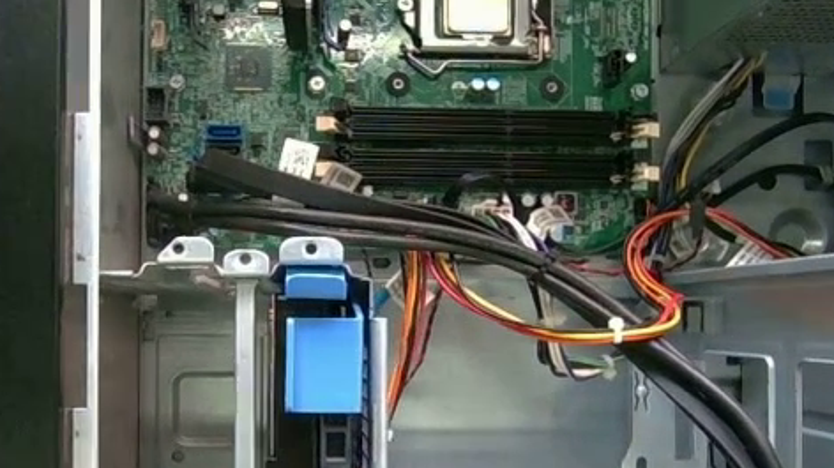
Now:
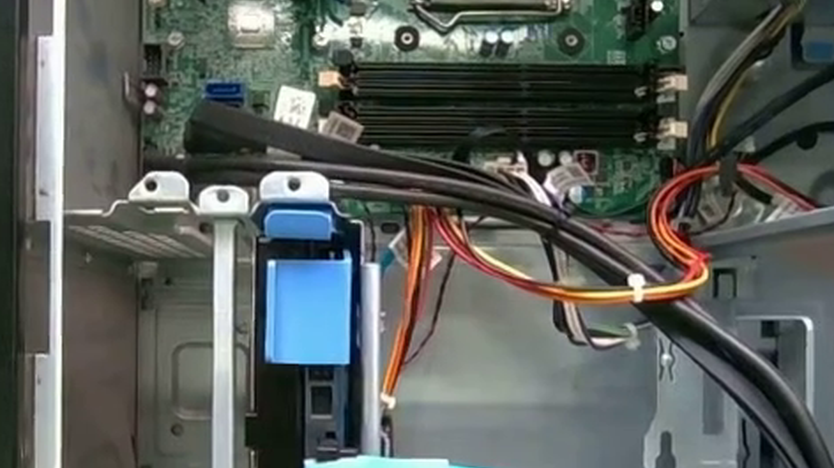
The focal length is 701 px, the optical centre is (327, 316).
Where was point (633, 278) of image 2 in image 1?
[613, 321]
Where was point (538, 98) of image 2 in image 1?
[521, 142]
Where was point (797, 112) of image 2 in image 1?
[758, 156]
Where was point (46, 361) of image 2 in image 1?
[84, 414]
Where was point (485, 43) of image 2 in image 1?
[471, 89]
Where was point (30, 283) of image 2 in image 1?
[69, 343]
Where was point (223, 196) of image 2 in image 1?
[245, 259]
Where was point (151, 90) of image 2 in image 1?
[154, 132]
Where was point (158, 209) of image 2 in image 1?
[181, 267]
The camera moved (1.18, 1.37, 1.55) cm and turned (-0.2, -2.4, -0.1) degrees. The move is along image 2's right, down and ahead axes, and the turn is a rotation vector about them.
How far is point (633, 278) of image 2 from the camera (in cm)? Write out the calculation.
Same point in image 1: (613, 321)
Lens distortion: small
Without the rotation = (613, 321) rotated by (0.2, 2.4, 0.1) degrees = (648, 319)
Disparity in y = 319 - 278 = 41 px
Pixels from centre = 319 - 316 = 3 px
Depth = (focal length * move down - pixels from centre * move ahead) / disparity = (701 * 1.37 - 3 * 1.55) / 41 = (960.37 - 4.65) / 41 = 955.72 / 41 = 23.3 cm
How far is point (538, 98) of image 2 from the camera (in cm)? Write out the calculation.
Same point in image 1: (521, 142)
Lens distortion: small
Without the rotation = (521, 142) rotated by (0.2, 2.4, 0.1) degrees = (554, 138)
Disparity in y = 138 - 98 = 40 px
Pixels from centre = 138 - 316 = -178 px
Depth = (focal length * move down - pixels from centre * move ahead) / disparity = (701 * 1.37 - (-178) * 1.55) / 40 = (960.37 - (-275.9)) / 40 = 1236.27 / 40 = 30.9 cm
